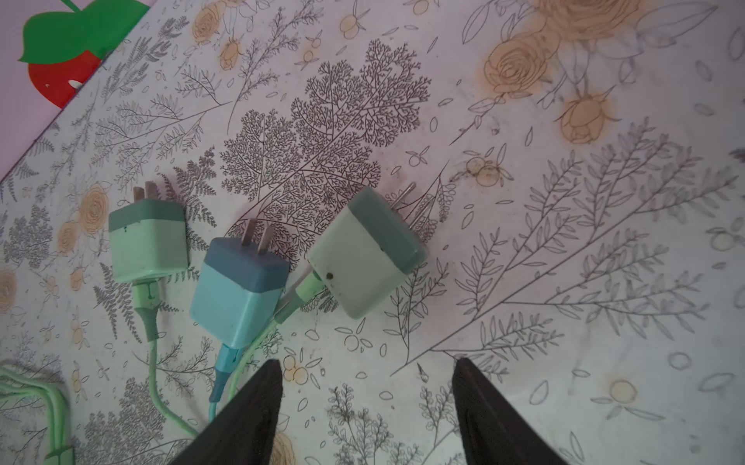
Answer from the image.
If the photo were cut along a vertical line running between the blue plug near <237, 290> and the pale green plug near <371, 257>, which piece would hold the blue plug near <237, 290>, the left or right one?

left

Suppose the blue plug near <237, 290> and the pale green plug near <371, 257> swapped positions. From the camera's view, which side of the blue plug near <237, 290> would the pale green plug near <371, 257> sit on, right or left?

left

